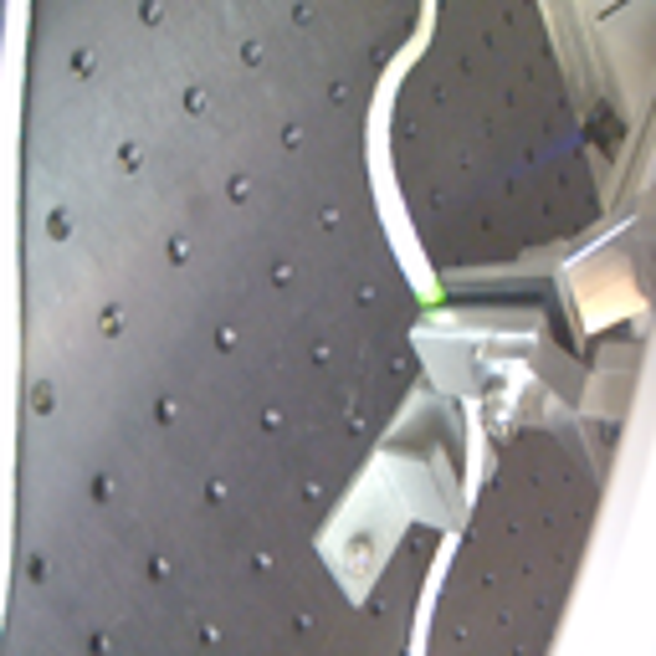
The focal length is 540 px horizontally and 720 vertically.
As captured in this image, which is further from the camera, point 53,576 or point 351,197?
point 351,197

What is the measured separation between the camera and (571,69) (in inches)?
22.87

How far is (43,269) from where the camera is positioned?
126mm

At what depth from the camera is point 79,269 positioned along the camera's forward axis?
13.2 centimetres

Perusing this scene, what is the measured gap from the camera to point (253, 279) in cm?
16.3

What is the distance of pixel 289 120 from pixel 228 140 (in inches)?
0.93

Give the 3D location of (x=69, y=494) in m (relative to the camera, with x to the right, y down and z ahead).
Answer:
(-0.067, 0.033, 0.129)

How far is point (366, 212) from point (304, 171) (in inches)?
1.08

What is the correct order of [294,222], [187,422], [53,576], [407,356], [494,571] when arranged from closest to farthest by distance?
1. [53,576]
2. [187,422]
3. [294,222]
4. [407,356]
5. [494,571]

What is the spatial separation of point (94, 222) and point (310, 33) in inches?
3.51

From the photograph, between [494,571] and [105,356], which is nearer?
[105,356]

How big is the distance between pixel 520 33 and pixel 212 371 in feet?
0.69

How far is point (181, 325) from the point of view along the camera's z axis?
0.490 feet

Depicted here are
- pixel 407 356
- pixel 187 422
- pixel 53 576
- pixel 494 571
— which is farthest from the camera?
pixel 494 571

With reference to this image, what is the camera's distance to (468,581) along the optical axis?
0.23 meters

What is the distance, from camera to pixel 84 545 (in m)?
0.13

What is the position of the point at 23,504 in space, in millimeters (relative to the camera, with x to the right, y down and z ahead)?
(-78, 34, 122)

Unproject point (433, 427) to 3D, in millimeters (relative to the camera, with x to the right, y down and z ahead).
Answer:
(41, 29, 199)

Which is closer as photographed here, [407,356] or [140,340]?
[140,340]

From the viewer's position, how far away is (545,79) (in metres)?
0.27

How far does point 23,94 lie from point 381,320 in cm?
13.0

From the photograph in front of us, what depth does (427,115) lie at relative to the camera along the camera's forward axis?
0.21 metres

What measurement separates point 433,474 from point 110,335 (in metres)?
0.11
